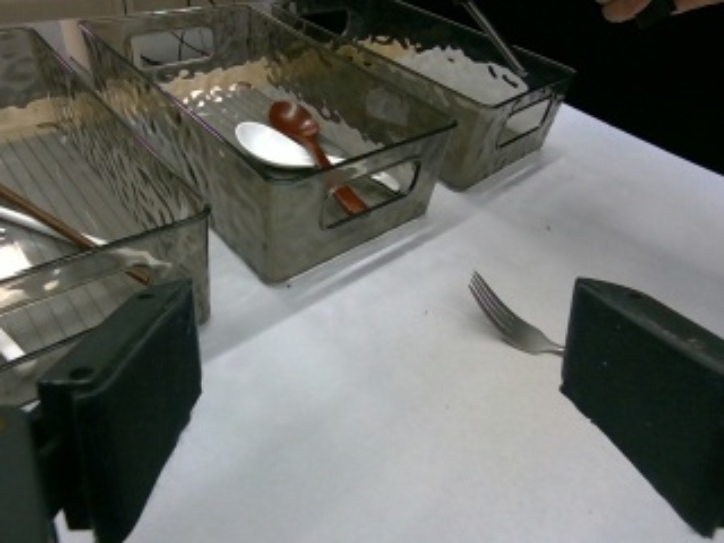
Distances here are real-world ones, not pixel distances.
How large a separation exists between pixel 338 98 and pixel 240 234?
175mm

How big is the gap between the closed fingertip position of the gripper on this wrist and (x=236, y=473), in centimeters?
14.1

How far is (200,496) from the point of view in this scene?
0.666ft

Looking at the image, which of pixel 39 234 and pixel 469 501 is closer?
pixel 469 501

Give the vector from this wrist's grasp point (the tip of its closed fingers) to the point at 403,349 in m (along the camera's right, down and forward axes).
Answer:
(0.018, 0.037, 0.167)

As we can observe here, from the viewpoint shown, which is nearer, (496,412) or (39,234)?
(496,412)

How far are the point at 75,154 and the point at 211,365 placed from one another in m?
0.221

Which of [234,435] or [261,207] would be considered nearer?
[234,435]

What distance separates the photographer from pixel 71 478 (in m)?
0.064

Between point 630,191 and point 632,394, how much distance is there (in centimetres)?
44.3

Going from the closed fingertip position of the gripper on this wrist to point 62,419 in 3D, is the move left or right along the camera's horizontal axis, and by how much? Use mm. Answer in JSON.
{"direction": "left", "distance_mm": 44}

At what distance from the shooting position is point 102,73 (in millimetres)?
365

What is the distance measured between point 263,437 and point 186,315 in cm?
15.4

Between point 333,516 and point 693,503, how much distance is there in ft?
0.535

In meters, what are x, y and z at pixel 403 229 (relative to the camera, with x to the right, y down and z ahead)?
(0.030, -0.031, 0.363)

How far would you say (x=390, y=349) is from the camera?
0.279m

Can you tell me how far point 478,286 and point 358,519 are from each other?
5.91 inches

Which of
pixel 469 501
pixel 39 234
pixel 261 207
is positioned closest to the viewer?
pixel 469 501

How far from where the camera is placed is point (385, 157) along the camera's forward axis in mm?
294

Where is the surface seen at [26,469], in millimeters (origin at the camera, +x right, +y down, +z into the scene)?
(-37, 22, 52)

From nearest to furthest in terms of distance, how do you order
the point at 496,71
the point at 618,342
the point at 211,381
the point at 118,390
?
the point at 118,390 < the point at 618,342 < the point at 211,381 < the point at 496,71

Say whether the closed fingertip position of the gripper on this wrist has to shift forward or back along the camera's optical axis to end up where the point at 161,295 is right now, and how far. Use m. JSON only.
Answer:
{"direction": "back", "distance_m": 0.025}

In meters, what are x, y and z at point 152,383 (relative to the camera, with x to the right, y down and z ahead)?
(-0.033, 0.017, 0.075)

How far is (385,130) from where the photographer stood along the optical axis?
38.1 cm

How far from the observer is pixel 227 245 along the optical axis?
318mm

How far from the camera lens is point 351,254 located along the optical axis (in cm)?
33.3

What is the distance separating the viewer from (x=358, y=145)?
411 mm
